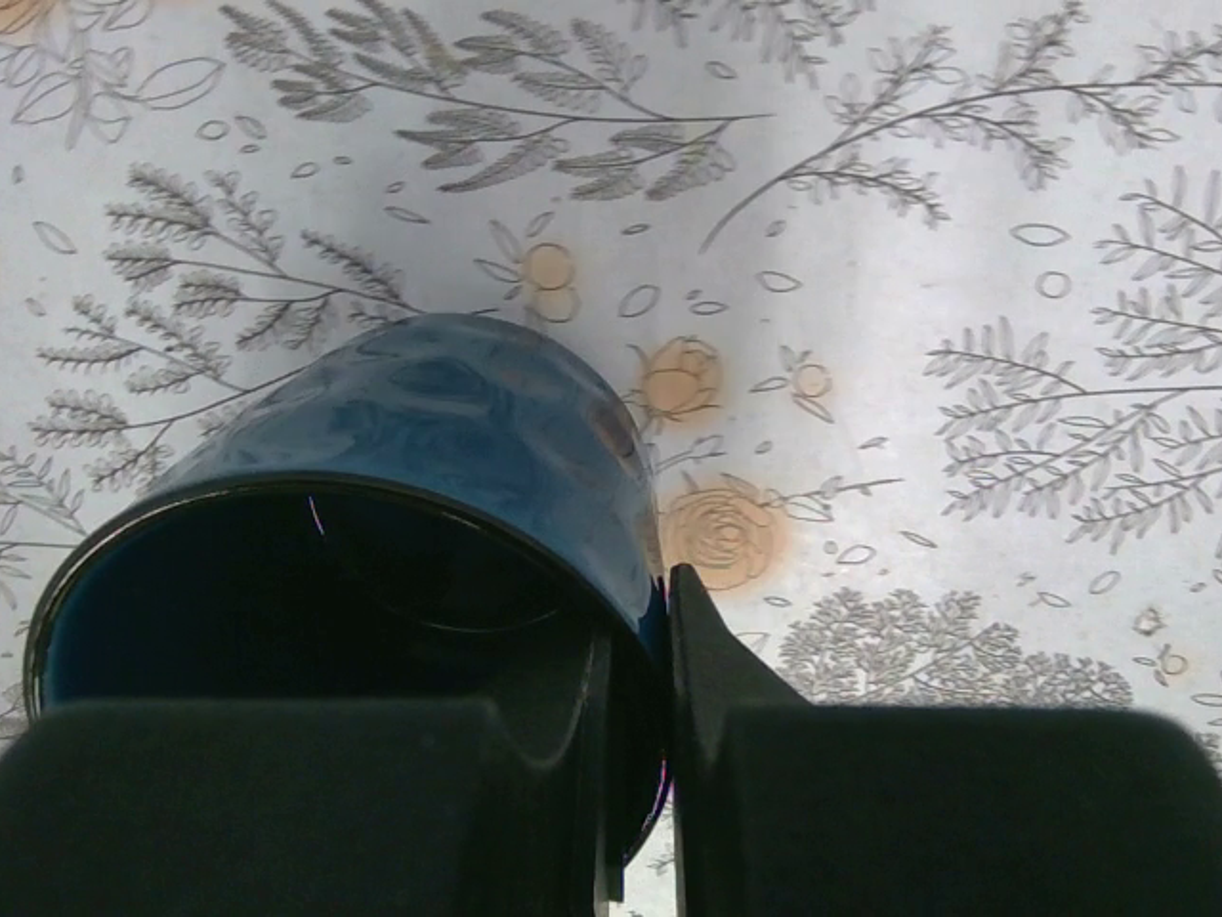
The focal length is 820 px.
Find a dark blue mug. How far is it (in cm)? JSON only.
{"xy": [421, 488], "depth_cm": 9.6}
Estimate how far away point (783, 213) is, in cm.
17.6
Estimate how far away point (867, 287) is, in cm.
17.9
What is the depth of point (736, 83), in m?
0.169
